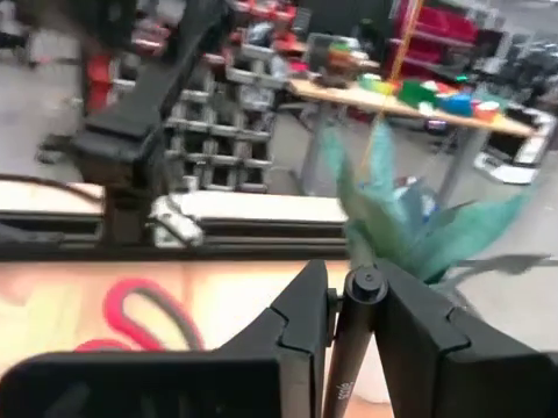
### pixel [393, 47] vs the slim black pen at [351, 325], which is further away
pixel [393, 47]

### From the camera, how far is pixel [51, 58]?
2.29 metres

### Which sits closer to the camera, pixel [516, 96] or pixel [34, 339], in this frame?
pixel [34, 339]

### Tell me how far into the scene pixel [536, 194] sits, measured from the camera.
3.62 metres

### Which is nearer to the camera, would you say: pixel [538, 319] or pixel [401, 279]?
pixel [401, 279]

### How far is pixel [393, 47] away from the slim black pen at [351, 325]?
4.48 metres

